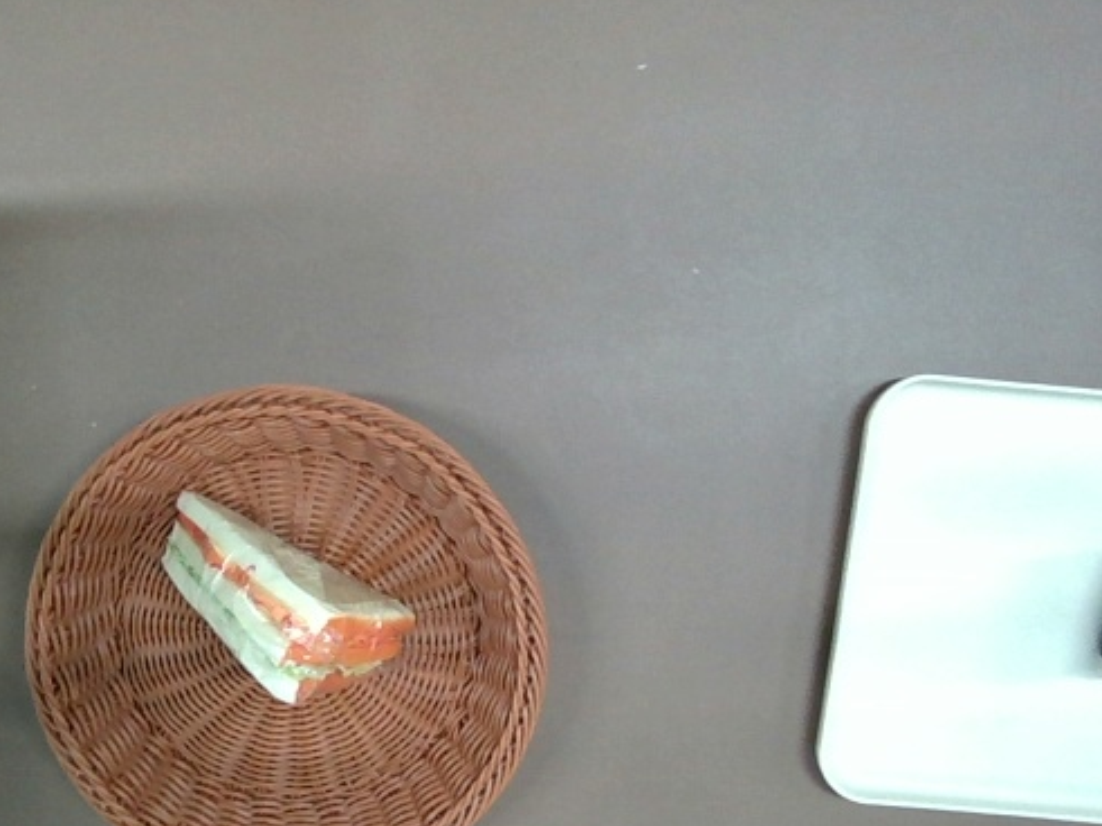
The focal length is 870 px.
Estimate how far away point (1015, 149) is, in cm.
50.5
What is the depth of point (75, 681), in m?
0.503
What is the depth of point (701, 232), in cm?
51.3
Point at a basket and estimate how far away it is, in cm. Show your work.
Pixel: (241, 773)
Edge pixels: (28, 640), (546, 640)
Size in pixels = 546 − 28 = 518 px
Real size ≈ 29.4 cm
Depth = focal length × real size / size in pixels = 870 × 29.4 / 518 = 49.4 cm
